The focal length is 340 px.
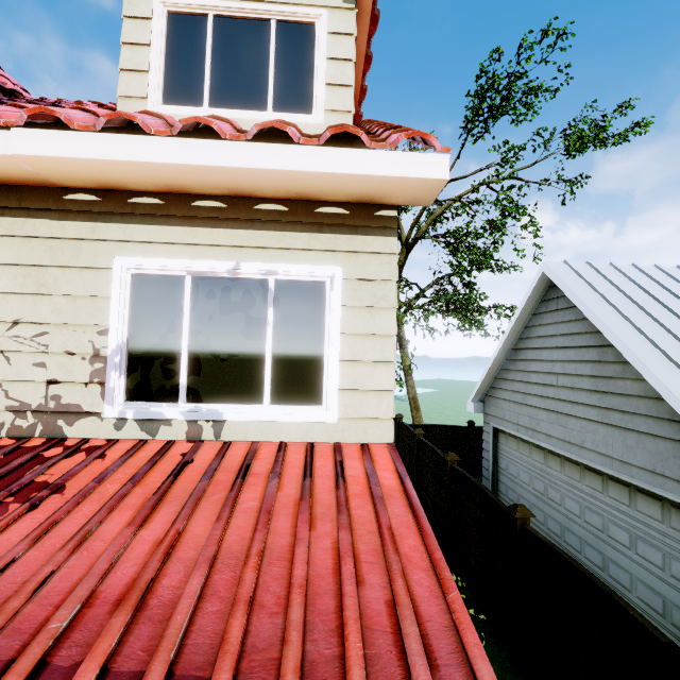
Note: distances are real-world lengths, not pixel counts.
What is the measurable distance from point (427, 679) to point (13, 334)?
3.77 meters

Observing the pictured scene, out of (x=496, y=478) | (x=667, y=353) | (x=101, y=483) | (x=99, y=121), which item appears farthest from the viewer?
(x=496, y=478)

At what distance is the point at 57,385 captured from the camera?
292cm

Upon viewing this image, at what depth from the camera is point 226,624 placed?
1398 millimetres

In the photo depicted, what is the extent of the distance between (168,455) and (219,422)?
458 millimetres

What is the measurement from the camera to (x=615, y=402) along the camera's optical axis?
533 centimetres

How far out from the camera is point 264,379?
3.06 metres

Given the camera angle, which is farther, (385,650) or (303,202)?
(303,202)

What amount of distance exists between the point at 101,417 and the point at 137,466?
2.47 ft

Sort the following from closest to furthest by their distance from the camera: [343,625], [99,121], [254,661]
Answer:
[254,661] → [343,625] → [99,121]

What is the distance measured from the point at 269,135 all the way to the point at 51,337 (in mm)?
2615

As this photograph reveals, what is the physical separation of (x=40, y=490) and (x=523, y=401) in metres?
8.27

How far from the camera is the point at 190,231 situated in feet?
9.96

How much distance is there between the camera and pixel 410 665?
4.11ft

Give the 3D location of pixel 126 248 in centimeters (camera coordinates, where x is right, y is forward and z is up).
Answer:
(-188, 300, 81)

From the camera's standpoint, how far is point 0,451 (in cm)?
263

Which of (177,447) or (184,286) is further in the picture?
(184,286)

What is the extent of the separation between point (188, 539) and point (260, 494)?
0.51m

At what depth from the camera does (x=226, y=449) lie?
9.15 ft

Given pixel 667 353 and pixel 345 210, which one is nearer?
pixel 345 210

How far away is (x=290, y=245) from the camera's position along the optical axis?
307 cm

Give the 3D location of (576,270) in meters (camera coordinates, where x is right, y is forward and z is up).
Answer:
(4.47, 6.42, 1.31)

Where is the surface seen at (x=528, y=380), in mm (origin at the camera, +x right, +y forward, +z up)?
(4203, 7578, -912)
